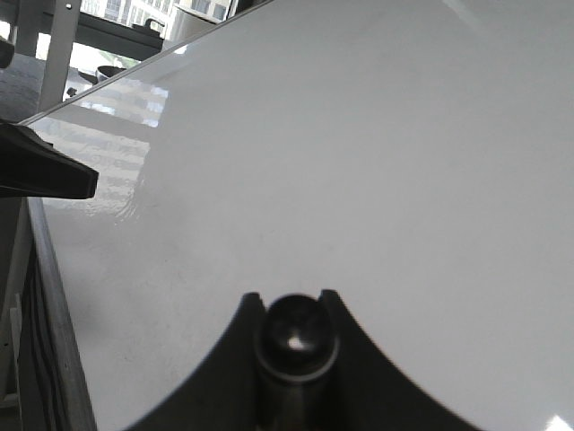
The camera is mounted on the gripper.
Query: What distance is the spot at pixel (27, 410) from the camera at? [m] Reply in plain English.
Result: The distance between the lens and the spot at pixel (27, 410) is 0.696 metres.
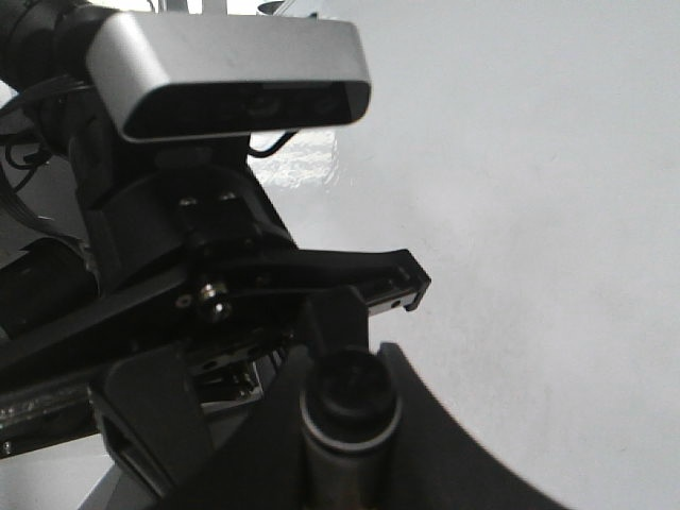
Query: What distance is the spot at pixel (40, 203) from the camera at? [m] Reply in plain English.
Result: The distance between the lens and the spot at pixel (40, 203) is 0.217 metres.
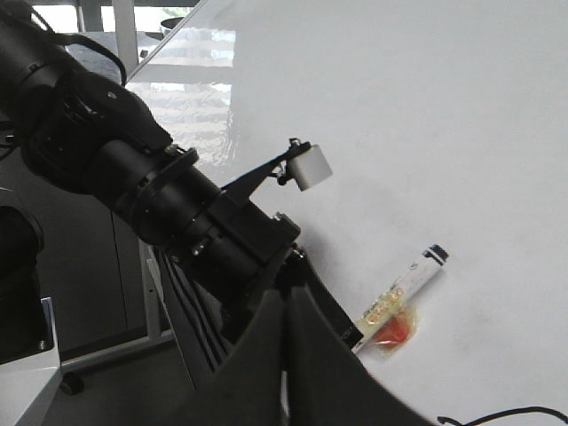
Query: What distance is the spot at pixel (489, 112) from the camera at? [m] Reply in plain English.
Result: The distance between the lens and the spot at pixel (489, 112) is 0.360 metres.
